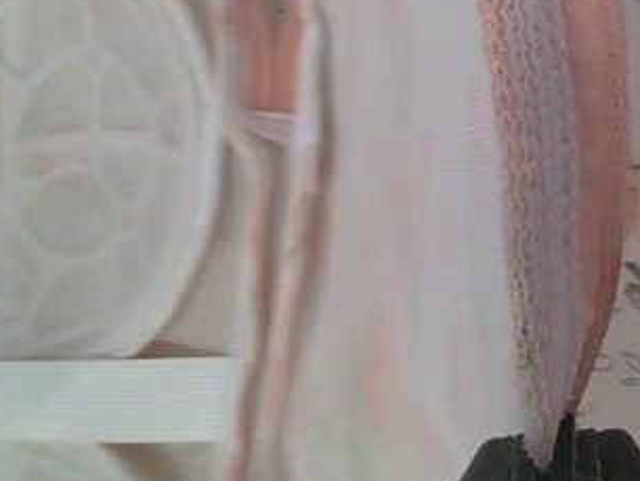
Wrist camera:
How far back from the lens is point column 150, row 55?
11.4 inches
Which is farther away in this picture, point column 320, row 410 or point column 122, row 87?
Point column 122, row 87
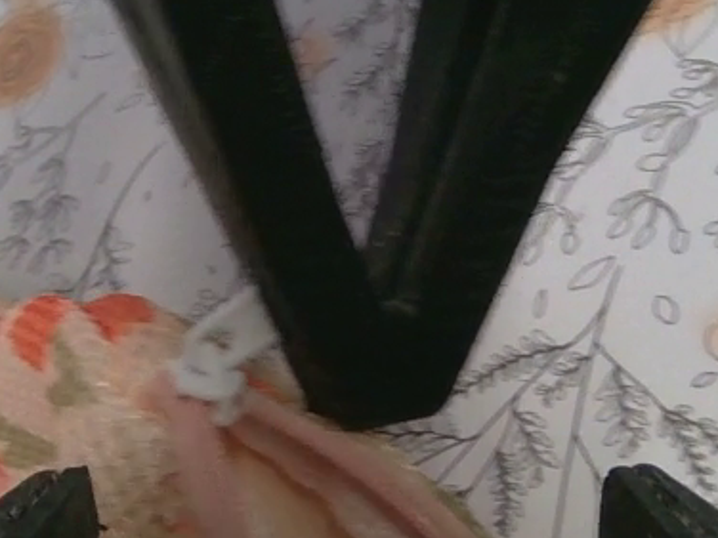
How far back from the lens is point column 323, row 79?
9.0 inches
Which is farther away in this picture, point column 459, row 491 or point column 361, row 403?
Point column 459, row 491
